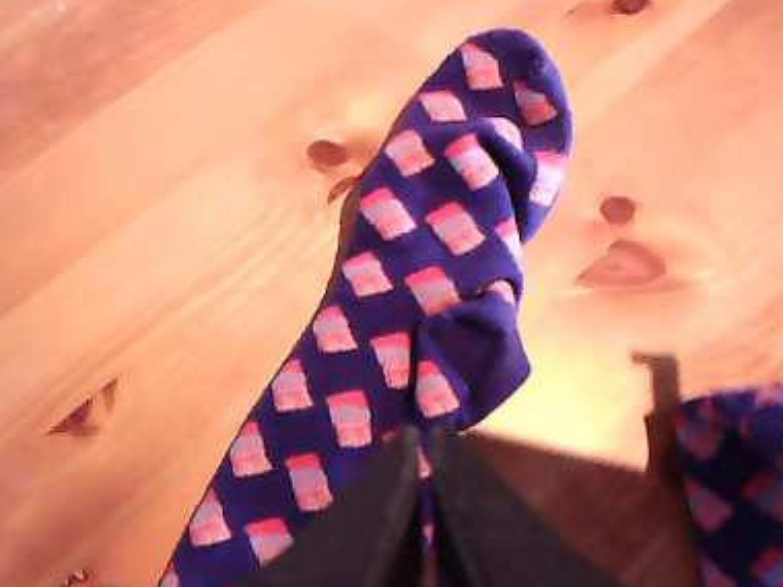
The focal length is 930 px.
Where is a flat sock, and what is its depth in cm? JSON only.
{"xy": [409, 305], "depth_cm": 35.8}
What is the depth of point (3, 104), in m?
0.39
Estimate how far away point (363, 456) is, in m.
0.34
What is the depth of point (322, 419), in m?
0.35
